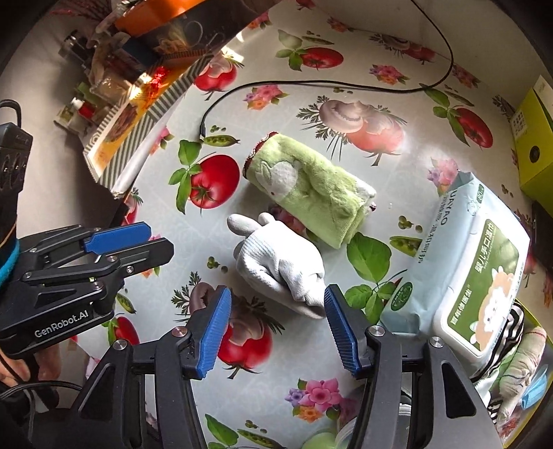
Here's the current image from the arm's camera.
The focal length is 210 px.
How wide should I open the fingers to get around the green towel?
5.5 cm
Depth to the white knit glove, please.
14.0 cm
